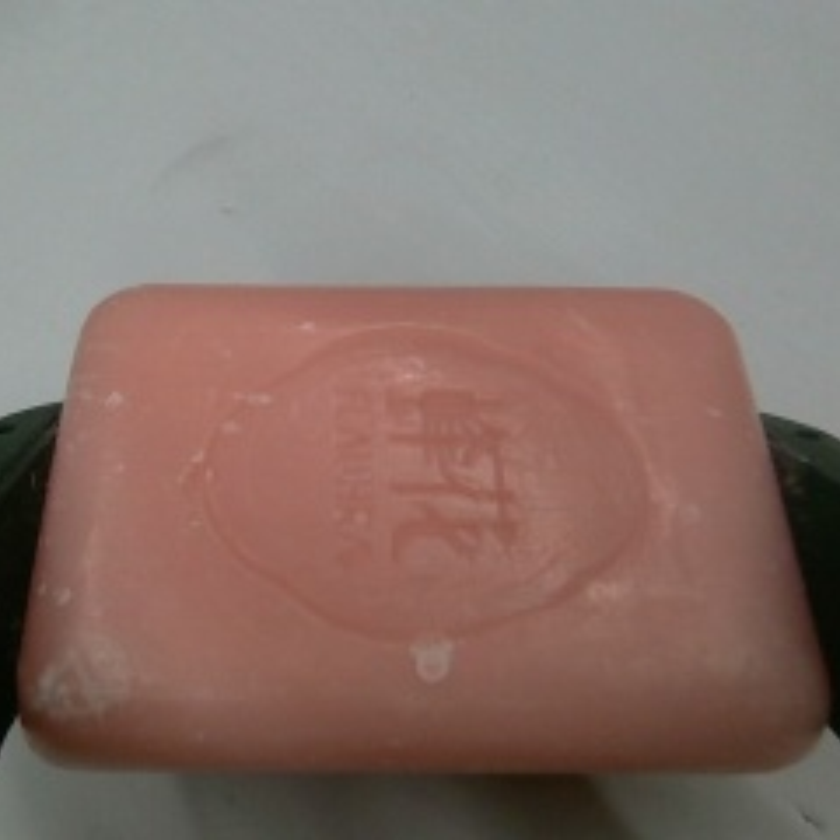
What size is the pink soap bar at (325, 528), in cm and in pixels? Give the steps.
True size: about 7.3 cm
Edge pixels: (43, 528), (785, 528)
Apparent size = 785 - 43 = 742 px
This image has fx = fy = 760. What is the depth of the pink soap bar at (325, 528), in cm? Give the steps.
Distance from the camera = focal length * true size / apparent size = 760 * 7.3 / 742 = 7.5 cm
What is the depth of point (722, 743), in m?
0.07
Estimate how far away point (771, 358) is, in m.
0.14
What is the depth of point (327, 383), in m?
0.08
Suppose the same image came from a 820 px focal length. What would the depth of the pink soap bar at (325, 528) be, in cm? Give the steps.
Distance from the camera = focal length * true size / apparent size = 820 * 7.3 / 742 = 8.1 cm
